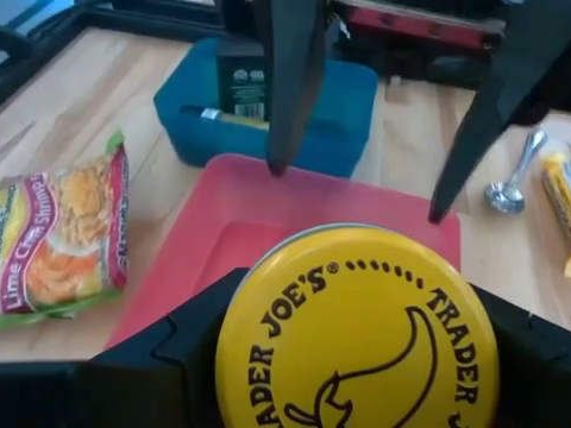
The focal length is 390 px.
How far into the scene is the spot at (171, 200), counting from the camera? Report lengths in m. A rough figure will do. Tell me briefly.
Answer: Measured from the camera, the spot at (171, 200) is 0.35 m away.
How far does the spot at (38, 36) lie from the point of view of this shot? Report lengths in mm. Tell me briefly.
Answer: The spot at (38, 36) appears at a camera distance of 473 mm.
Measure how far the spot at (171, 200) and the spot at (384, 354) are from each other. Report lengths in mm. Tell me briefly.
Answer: Measured point to point, the spot at (171, 200) and the spot at (384, 354) are 317 mm apart.
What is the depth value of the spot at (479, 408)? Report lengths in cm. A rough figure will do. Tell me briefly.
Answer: From the lens, the spot at (479, 408) is about 6 cm away.
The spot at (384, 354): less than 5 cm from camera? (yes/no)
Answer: No.
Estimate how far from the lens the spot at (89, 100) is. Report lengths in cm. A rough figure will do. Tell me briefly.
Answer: The spot at (89, 100) lies at roughly 44 cm from the camera.
